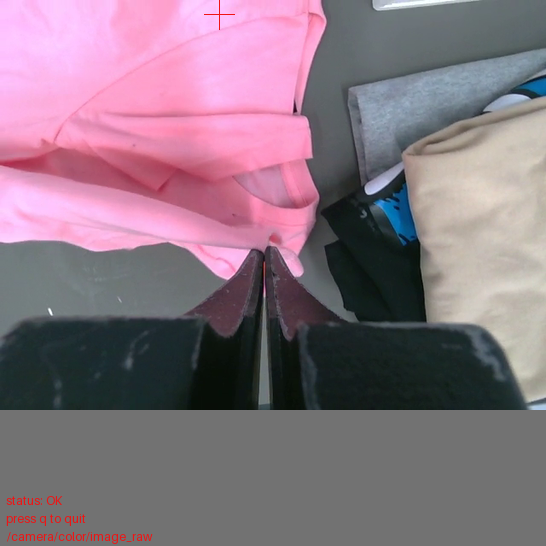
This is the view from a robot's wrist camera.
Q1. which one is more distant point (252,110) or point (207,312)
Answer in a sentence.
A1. As for point (252,110) and point (207,312), the farther away is point (252,110).

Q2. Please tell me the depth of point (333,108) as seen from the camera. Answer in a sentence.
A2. Seen from the camera, point (333,108) lies at a depth of 275mm.

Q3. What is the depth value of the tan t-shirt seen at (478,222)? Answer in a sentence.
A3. Along the camera's viewing axis, the tan t-shirt seen at (478,222) is 222mm out.

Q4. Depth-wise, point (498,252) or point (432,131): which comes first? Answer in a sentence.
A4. Point (498,252) and point (432,131) differ in depth, and the closer of them is point (498,252).

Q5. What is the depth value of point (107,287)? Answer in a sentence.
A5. The distance from the camera to point (107,287) is 291mm.

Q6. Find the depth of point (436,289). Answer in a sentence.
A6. Point (436,289) lies at roughly 231mm from the camera.

